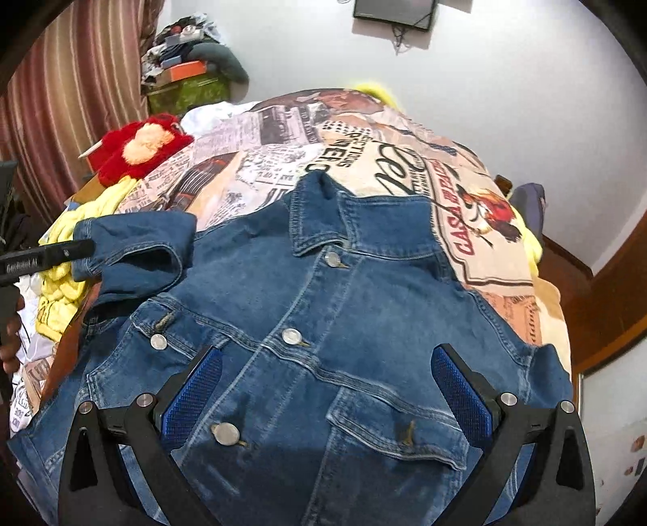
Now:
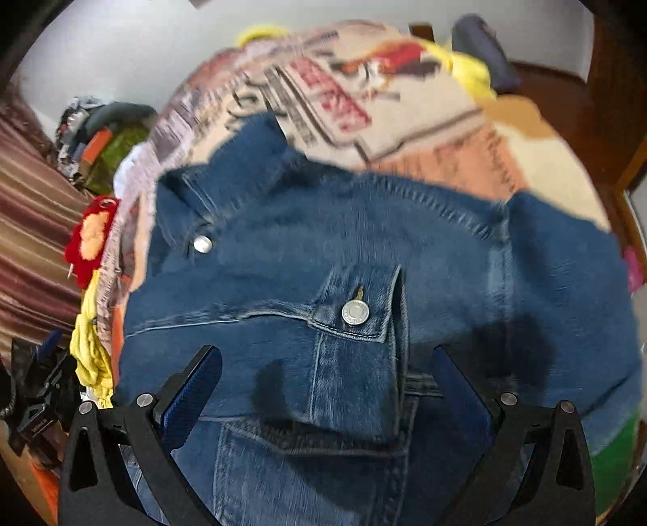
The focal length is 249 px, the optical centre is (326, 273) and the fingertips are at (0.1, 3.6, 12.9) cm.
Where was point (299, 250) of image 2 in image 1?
[420, 316]
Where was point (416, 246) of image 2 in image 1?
[484, 350]
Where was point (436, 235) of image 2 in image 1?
[495, 349]
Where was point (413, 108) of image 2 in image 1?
[498, 259]
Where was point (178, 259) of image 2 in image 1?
[287, 250]
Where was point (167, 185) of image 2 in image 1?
[321, 186]
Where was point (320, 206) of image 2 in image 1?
[441, 295]
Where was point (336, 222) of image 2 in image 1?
[447, 311]
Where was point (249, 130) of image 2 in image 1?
[417, 206]
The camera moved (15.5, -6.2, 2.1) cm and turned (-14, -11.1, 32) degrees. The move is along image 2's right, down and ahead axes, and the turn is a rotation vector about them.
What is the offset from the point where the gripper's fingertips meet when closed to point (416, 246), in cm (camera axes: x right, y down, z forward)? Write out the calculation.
Same point in image 1: (484, 350)
Lens distortion: too large to triangulate
Estimated depth: about 16.3 cm
Right of the camera: about 6.2 cm
Down from the camera: about -1.9 cm
Offset = (right, down, depth) - fingertips = (6.2, -1.9, 16.3) - (0.1, 3.6, 12.9) = (6.1, -5.5, 3.4) cm
Would the fingertips close on that exact spot? no
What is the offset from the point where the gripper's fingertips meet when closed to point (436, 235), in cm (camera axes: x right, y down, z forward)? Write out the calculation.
Same point in image 1: (495, 349)
Lens distortion: too large to triangulate
Estimated depth: about 16.0 cm
Right of the camera: about 7.7 cm
Down from the camera: about -2.7 cm
Offset = (right, down, depth) - fingertips = (7.7, -2.7, 16.0) - (0.1, 3.6, 12.9) = (7.6, -6.3, 3.1) cm
Would the fingertips close on that exact spot? no
